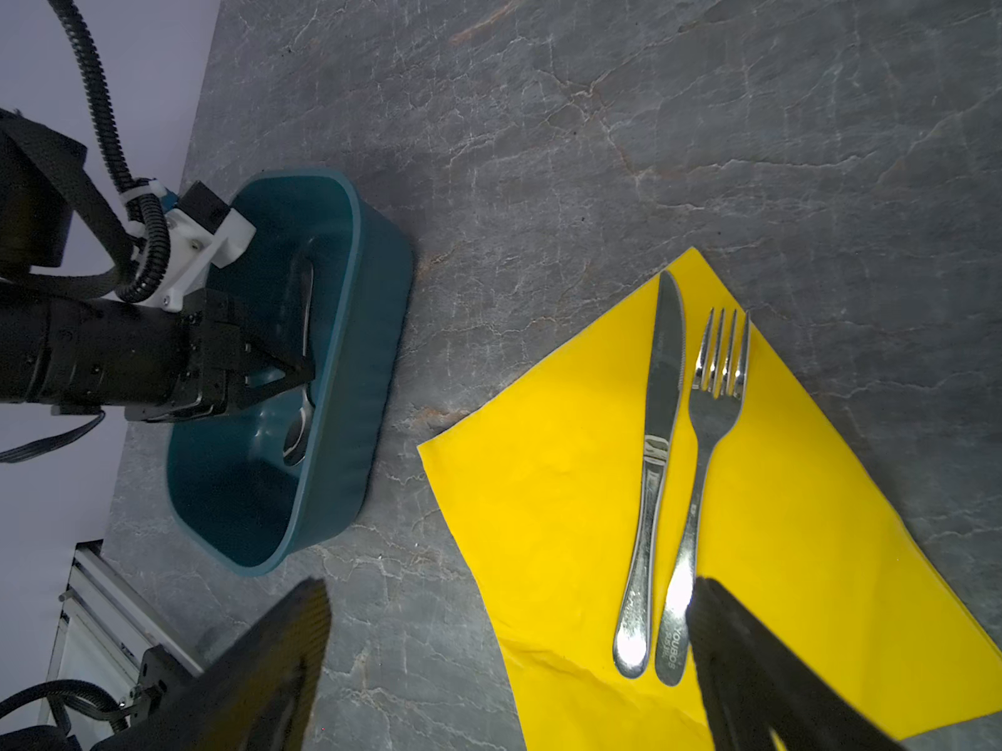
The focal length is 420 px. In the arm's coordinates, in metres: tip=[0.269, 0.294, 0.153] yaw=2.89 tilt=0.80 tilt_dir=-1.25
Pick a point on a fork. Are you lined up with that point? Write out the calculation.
Fork: at (719, 382)
Where the gripper would land if lowered vertically: (637, 513)
Gap right in the picture ≈ 0.043 m
Gap up in the picture ≈ 0.059 m
Picture right, in the arm's axes = (cos(yaw), sin(yaw)) = (cos(2.89), sin(2.89)) = (-0.969, 0.249)
Picture up, in the arm's axes = (-sin(yaw), cos(yaw)) = (-0.249, -0.969)
Move = gap right * picture right + gap up * picture up = 0.043 * (-0.969, 0.249) + 0.059 * (-0.249, -0.969) = (-0.056, -0.046) m
New position = tip + move = (0.269, 0.294) + (-0.056, -0.046) = (0.213, 0.248) m
Length of the move = sqrt((-0.056)^2 + (-0.046)^2) = 0.072 m
Lined up (within 0.02 m)? 0.072 >= 0.02, so no
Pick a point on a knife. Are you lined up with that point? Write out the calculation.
Knife: at (665, 379)
Where the gripper would land if lowered vertically: (637, 513)
Gap right in the picture ≈ 0.018 m
Gap up in the picture ≈ 0.062 m
Picture right, in the arm's axes = (cos(yaw), sin(yaw)) = (cos(2.89), sin(2.89)) = (-0.969, 0.249)
Picture up, in the arm's axes = (-sin(yaw), cos(yaw)) = (-0.249, -0.969)
Move = gap right * picture right + gap up * picture up = 0.018 * (-0.969, 0.249) + 0.062 * (-0.249, -0.969) = (-0.033, -0.056) m
New position = tip + move = (0.269, 0.294) + (-0.033, -0.056) = (0.236, 0.238) m
Length of the move = sqrt((-0.033)^2 + (-0.056)^2) = 0.065 m
Lined up (within 0.02 m)? 0.065 >= 0.02, so no
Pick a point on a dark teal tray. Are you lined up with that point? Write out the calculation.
Dark teal tray: at (256, 507)
Where the gripper would land if lowered vertically: (637, 513)
Gap right in the picture ≈ -0.295 m
Gap up in the picture ≈ -0.012 m
Picture right, in the arm's axes = (cos(yaw), sin(yaw)) = (cos(2.89), sin(2.89)) = (-0.969, 0.249)
Picture up, in the arm's axes = (-sin(yaw), cos(yaw)) = (-0.249, -0.969)
Move = gap right * picture right + gap up * picture up = -0.295 * (-0.969, 0.249) + (-0.012) * (-0.249, -0.969) = (0.289, -0.062) m
New position = tip + move = (0.269, 0.294) + (0.289, -0.062) = (0.558, 0.232) m
Length of the move = sqrt(0.289^2 + (-0.062)^2) = 0.296 m
Lined up (within 0.02 m)? 0.296 >= 0.02, so no
